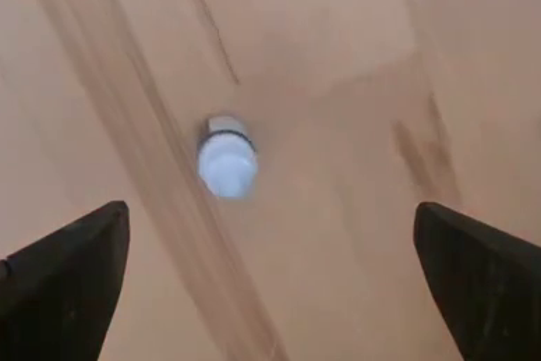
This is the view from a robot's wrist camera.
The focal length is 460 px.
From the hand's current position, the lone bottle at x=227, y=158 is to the left.
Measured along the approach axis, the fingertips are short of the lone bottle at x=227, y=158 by 4 cm.
